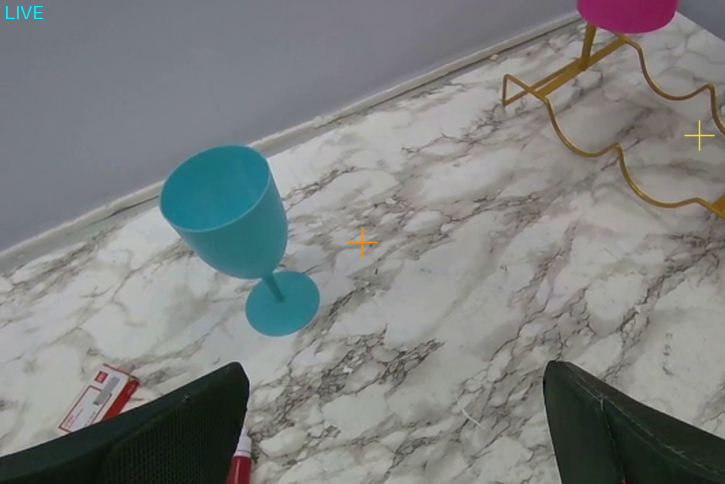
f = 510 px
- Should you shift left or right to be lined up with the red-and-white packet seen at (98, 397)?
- left
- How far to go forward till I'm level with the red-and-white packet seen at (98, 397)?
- 15.1 centimeters
